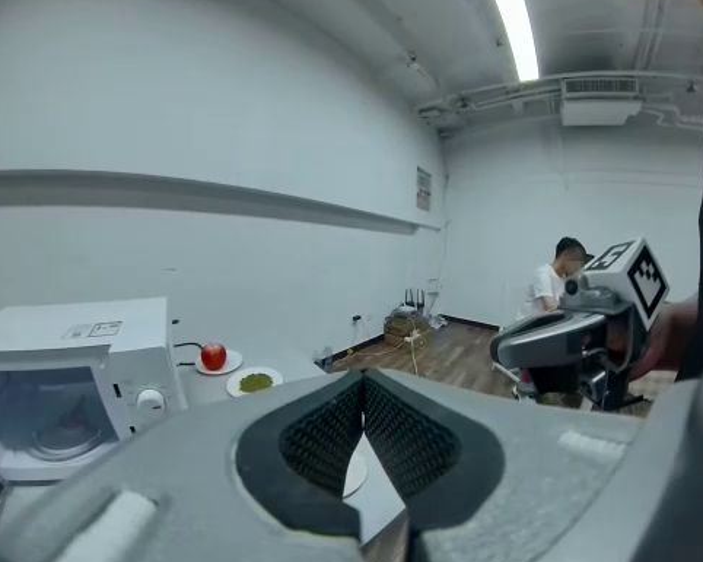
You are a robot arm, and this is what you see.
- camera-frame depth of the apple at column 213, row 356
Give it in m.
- 0.603 m or so.
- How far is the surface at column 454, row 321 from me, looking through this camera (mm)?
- Looks like 3241 mm.
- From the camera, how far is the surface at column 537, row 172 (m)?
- It's 2.200 m away.
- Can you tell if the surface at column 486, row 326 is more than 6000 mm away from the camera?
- No
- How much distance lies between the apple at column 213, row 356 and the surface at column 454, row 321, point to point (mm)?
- approx 3351 mm
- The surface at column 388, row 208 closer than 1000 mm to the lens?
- No
